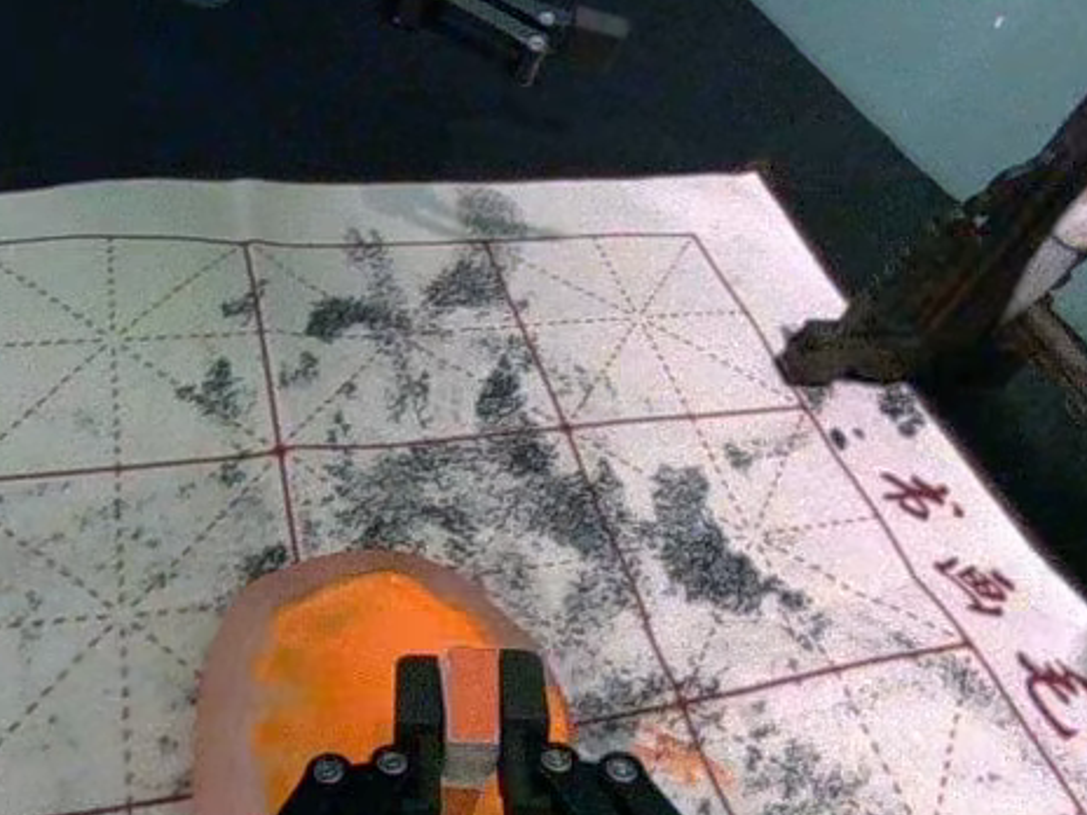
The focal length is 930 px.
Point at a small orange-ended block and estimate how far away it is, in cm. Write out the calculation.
Pixel: (467, 668)
Edges: (470, 649), (473, 787)
Size in pixels = √((473 - 470)² + (787 - 649)²) = 138 px
Actual size ≈ 2.3 cm
Distance = focal length × actual size / size in pixels = 930 × 2.3 / 138 = 15.5 cm
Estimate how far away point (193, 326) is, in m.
0.322
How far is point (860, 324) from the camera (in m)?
0.333
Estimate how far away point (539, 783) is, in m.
0.144
